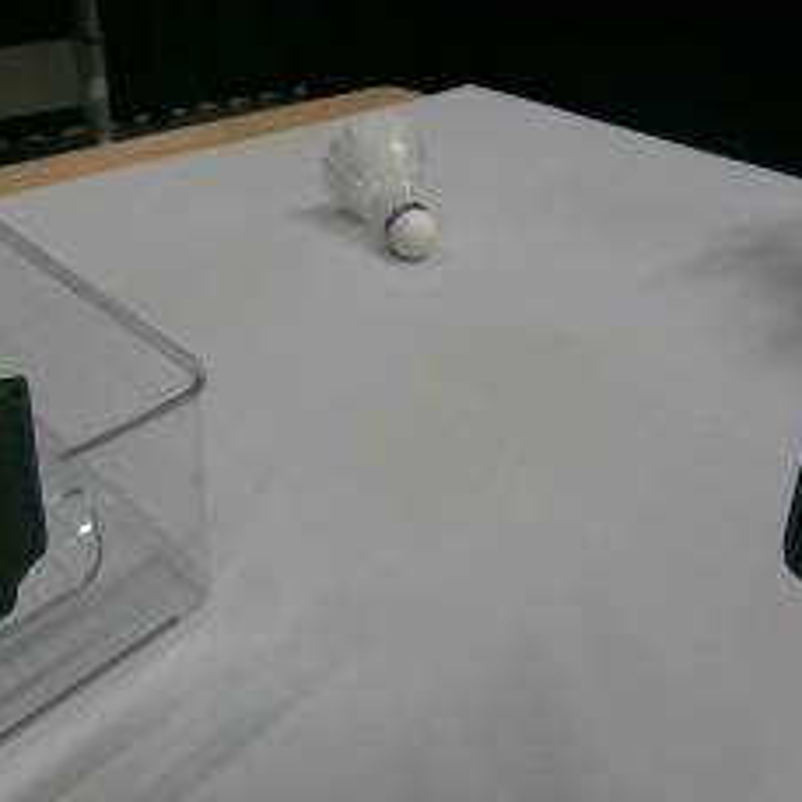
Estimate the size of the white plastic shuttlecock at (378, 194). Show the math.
Real span ≈ 7.0 cm
Opposite edges: (367, 117), (385, 238)
Span in the image = √((385 − 367)² + (238 − 117)²) = 122 px
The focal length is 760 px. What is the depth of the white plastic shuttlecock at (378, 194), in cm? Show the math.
Depth = focal length × real span / span in the image = 760 × 7.0 / 122 = 43.6 cm
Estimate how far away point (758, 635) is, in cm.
22.4
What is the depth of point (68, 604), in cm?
17.7
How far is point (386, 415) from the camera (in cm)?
29.5
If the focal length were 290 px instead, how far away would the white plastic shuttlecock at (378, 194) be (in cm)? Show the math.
Depth = focal length × real span / span in the image = 290 × 7.0 / 122 = 16.6 cm
